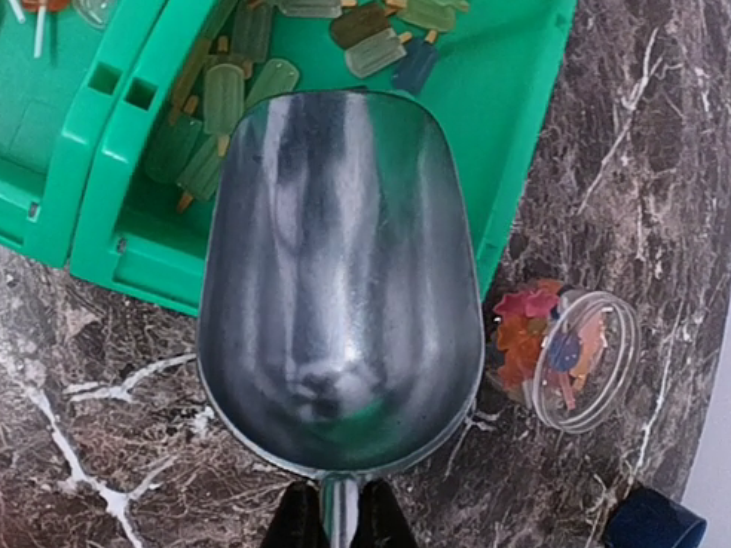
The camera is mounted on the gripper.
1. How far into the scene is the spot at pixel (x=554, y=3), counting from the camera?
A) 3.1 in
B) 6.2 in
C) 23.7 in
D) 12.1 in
B
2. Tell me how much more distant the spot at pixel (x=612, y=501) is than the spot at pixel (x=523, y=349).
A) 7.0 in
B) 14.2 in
A
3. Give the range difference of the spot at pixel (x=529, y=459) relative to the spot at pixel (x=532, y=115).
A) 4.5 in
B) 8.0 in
B
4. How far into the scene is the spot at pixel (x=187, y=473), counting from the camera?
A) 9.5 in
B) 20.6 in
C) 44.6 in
A
